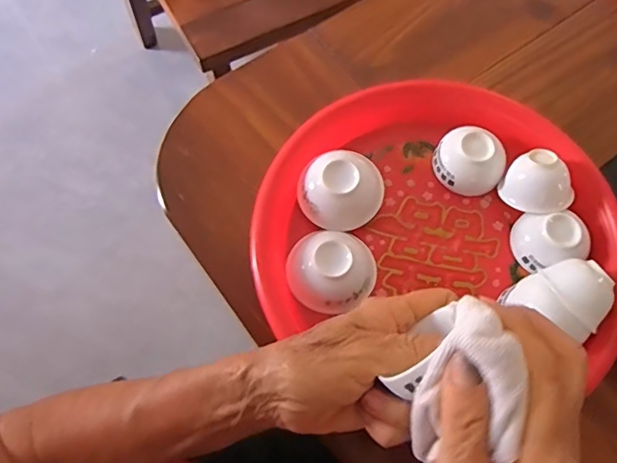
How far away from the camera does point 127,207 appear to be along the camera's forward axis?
3.850 ft

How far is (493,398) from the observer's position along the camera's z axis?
21.5 cm

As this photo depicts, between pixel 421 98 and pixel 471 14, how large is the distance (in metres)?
0.127

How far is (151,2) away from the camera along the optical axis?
121.8 cm

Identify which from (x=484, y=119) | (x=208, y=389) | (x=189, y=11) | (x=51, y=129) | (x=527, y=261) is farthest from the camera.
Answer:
(x=51, y=129)

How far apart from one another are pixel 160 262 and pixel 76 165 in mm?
341

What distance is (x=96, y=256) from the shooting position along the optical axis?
44.40 inches

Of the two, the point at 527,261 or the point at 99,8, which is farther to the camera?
the point at 99,8

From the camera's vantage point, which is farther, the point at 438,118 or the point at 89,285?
the point at 89,285

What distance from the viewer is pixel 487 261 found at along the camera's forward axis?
37.7 centimetres

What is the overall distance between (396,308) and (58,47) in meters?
1.403

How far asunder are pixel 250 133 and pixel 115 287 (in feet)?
2.649

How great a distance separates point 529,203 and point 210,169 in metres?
0.236

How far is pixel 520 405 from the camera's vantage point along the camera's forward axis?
0.212m

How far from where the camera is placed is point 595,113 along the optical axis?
427 mm

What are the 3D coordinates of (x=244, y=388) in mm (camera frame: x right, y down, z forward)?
(-34, 84, 287)

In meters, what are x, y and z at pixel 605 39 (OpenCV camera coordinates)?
(0.264, -0.171, 0.457)

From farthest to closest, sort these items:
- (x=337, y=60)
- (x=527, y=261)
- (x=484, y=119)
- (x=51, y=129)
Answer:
1. (x=51, y=129)
2. (x=337, y=60)
3. (x=484, y=119)
4. (x=527, y=261)

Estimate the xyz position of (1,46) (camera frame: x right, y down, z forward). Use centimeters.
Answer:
(-78.5, -47.4, 139.6)

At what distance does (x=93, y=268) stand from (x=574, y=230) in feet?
3.239

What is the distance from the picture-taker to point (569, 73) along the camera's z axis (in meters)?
0.444

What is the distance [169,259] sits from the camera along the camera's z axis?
1.115 metres

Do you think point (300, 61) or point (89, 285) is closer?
point (300, 61)
